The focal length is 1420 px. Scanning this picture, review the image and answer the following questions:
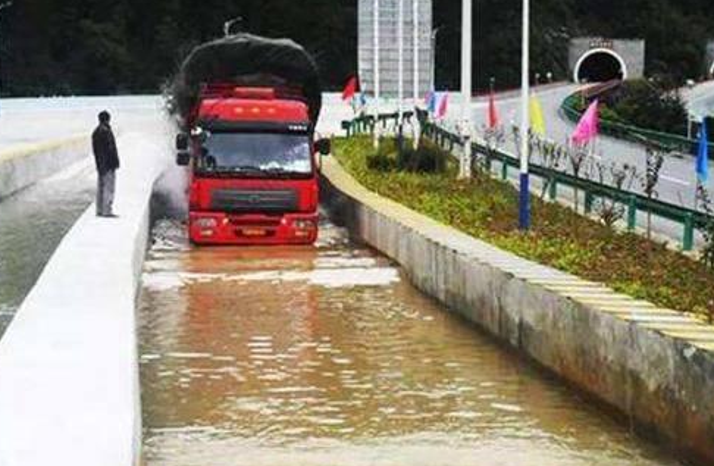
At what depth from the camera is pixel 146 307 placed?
17.7 meters

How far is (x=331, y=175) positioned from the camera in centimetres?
3172

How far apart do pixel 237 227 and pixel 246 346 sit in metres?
8.17

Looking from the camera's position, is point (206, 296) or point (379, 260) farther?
point (379, 260)

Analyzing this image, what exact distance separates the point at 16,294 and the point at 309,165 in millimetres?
6141

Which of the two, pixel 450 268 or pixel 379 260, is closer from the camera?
pixel 450 268

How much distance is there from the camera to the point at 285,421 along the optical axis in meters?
11.7

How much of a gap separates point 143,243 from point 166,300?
12.4ft

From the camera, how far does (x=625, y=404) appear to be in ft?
37.6

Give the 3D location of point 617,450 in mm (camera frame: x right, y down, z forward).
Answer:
(1983, 1654, 10815)

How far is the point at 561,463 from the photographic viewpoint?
34.4 feet

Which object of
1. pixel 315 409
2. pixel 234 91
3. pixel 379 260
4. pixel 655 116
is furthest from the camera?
pixel 655 116

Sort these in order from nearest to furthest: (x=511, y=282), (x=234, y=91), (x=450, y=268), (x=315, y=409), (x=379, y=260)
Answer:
(x=315, y=409) < (x=511, y=282) < (x=450, y=268) < (x=379, y=260) < (x=234, y=91)

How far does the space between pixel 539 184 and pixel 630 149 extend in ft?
59.8

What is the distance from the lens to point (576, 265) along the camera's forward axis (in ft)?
53.5

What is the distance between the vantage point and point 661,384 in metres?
10.7

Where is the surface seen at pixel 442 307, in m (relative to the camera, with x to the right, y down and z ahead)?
(1.05, 0.92, 17.46)

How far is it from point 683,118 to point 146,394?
50.9 meters

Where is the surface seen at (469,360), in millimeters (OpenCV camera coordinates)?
(1127, 1281, 14263)

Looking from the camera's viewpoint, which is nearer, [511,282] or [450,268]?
[511,282]

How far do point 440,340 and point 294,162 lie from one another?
856 cm

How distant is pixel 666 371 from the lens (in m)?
10.6

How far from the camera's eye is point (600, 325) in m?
11.9
